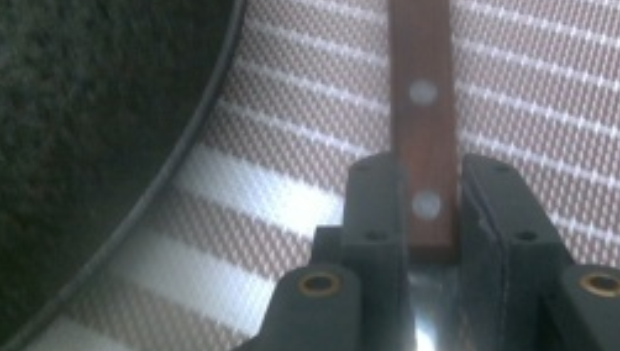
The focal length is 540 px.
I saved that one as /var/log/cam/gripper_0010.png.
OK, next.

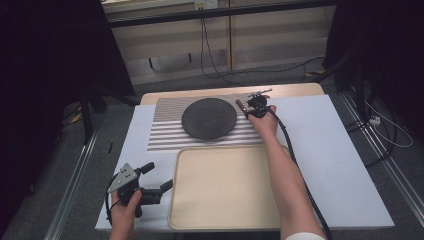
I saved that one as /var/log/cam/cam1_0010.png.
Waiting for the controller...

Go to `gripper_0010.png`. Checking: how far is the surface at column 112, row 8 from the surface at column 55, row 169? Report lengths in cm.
about 4.4 centimetres
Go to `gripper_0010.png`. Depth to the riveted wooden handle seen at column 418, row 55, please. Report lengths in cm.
about 9.5 centimetres
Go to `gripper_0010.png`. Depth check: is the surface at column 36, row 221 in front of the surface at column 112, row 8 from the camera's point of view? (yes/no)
yes
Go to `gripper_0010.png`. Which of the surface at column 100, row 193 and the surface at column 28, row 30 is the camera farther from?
the surface at column 28, row 30
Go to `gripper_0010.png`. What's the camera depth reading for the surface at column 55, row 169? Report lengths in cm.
about 12.0 centimetres
